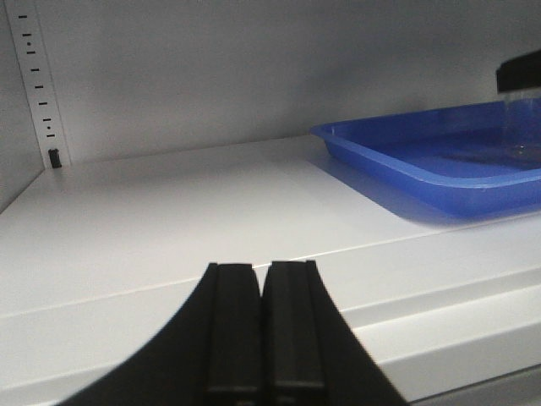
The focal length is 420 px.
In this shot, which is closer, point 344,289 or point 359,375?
point 359,375

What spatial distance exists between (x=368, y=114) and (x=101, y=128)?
1.242ft

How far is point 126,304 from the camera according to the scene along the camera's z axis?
0.707 feet

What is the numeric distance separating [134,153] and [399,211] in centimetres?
37.6

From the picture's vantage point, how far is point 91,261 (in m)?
0.266

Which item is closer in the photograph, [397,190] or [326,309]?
[326,309]

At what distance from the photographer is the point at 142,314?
0.676ft

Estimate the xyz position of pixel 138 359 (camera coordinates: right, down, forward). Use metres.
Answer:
(-0.022, 0.031, 0.075)

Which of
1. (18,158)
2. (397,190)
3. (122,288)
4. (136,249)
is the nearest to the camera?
(122,288)

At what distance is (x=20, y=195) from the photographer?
0.425 meters

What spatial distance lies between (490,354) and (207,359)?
162mm

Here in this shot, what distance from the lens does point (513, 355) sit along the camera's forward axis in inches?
7.38

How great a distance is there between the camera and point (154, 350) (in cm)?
7.7

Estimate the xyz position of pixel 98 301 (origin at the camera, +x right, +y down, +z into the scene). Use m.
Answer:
(-0.086, 0.062, 0.220)

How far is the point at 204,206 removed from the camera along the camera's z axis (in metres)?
0.349

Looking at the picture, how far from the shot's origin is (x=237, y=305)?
0.092m

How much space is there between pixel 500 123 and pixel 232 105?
346 millimetres
